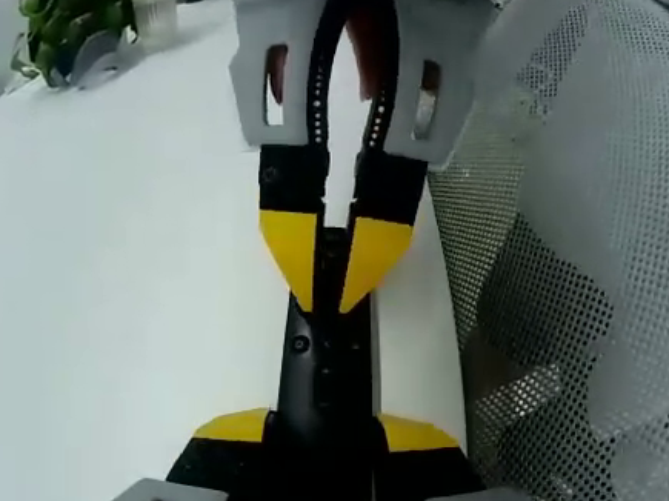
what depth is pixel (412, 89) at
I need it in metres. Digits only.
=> 0.096
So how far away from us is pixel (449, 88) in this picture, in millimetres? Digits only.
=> 95
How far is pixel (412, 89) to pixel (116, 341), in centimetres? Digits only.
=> 18.1
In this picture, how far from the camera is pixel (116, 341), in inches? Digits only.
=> 5.5
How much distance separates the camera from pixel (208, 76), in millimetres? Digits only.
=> 354
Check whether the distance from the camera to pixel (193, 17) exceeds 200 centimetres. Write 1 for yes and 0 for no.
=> 0
